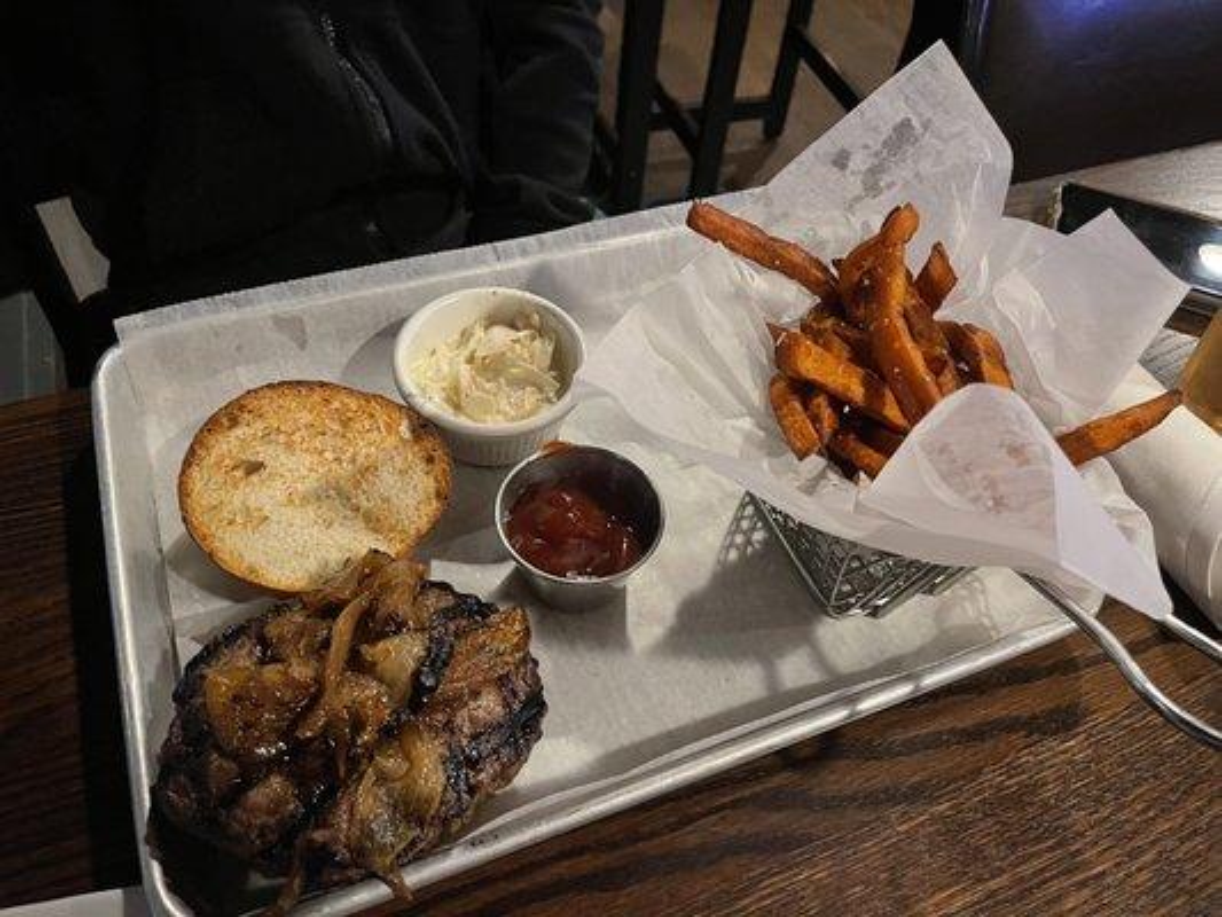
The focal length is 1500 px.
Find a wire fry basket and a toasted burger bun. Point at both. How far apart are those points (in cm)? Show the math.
Wire fry basket: at (909, 576), depth ≈ 54.5 cm
Toasted burger bun: at (310, 482), depth ≈ 58.0 cm
Gap across the image ≈ 22.6 cm
Depth gap = 58.0 − 54.5 = 3.5 cm
Distance = √(gap across the image² + depth gap²) = √(22.6² + 3.5²) = 22.9 cm
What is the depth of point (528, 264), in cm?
66.5
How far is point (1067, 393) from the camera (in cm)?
55.1
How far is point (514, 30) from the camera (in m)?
0.783
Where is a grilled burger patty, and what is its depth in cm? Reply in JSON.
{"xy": [351, 727], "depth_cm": 47.1}
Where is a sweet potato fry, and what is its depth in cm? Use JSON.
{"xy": [899, 340], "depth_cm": 50.8}
